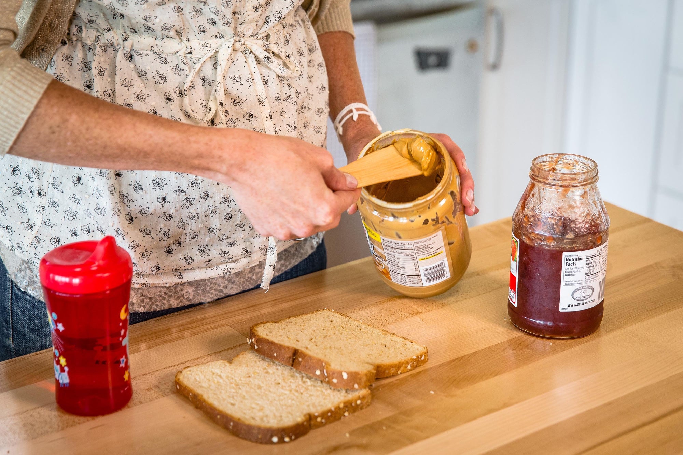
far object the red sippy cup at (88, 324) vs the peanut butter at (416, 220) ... peanut butter
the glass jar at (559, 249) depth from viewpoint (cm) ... 79.5
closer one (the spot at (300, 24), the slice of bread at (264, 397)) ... slice of bread at (264, 397)
